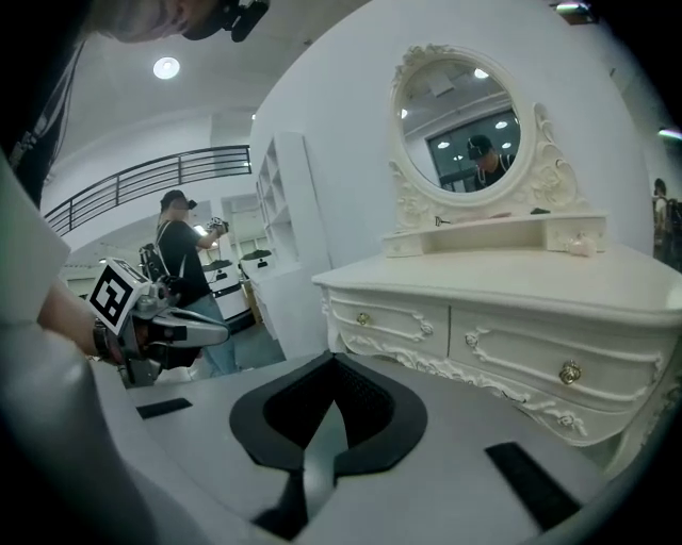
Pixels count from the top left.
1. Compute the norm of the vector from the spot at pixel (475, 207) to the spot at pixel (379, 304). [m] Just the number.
0.463
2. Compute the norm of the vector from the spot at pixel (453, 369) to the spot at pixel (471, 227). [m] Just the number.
0.401
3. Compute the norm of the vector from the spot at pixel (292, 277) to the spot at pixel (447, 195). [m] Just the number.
1.107
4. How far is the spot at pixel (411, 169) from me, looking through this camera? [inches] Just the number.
22.5
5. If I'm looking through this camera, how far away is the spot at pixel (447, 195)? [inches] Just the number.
19.6
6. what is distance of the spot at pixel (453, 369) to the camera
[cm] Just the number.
25.6
